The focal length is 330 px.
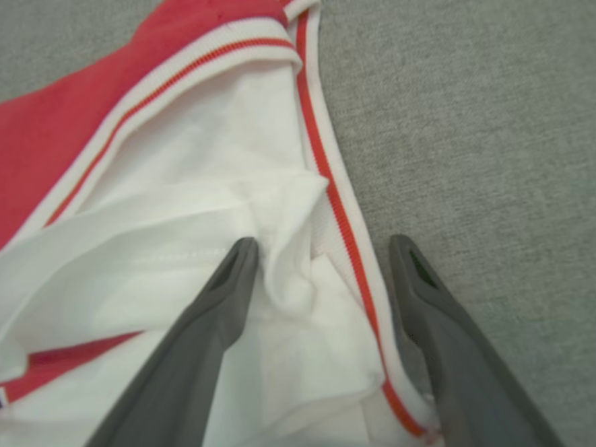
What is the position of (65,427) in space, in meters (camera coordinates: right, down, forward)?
(-0.070, 0.062, 0.100)

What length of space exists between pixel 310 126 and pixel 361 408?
0.272 feet

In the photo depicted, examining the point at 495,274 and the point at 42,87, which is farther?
the point at 42,87

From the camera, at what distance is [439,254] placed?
94 mm

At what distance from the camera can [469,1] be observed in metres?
0.112

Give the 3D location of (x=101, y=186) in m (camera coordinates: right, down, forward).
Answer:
(-0.062, -0.012, 0.106)

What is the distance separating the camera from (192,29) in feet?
0.333

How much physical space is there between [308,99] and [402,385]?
9.0cm

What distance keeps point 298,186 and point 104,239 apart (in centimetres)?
6.1

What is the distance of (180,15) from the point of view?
0.368 ft

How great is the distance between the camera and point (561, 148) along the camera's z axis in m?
0.094

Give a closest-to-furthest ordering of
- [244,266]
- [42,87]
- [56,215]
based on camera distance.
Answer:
[244,266]
[56,215]
[42,87]

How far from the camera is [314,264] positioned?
9.7 centimetres

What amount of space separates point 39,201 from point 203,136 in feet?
0.214

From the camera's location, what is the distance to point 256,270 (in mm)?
96

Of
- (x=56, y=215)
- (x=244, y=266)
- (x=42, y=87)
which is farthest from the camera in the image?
(x=42, y=87)

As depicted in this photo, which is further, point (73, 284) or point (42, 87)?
point (42, 87)

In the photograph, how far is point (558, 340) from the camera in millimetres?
84

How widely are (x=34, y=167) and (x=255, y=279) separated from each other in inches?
3.80

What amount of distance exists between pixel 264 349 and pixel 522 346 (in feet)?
0.229

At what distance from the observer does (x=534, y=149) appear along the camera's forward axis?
0.313 feet

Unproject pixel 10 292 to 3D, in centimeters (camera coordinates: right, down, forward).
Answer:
(-9.3, 2.2, 10.7)
